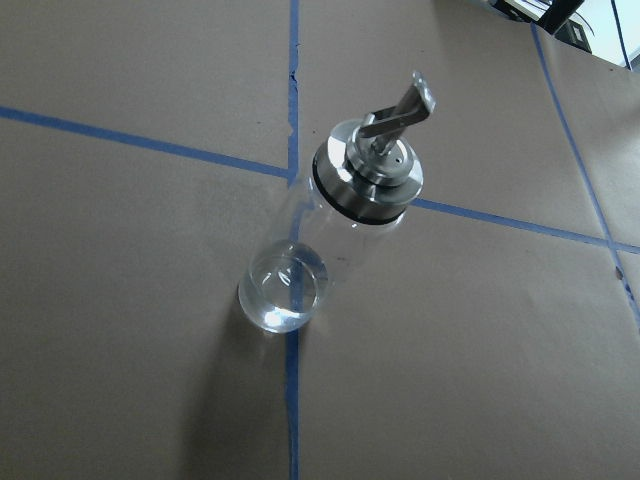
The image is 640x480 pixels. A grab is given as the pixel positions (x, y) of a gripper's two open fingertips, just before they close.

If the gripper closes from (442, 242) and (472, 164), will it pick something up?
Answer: No

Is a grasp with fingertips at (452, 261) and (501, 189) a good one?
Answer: No

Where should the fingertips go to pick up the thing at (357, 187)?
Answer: [[333, 87], [437, 172]]

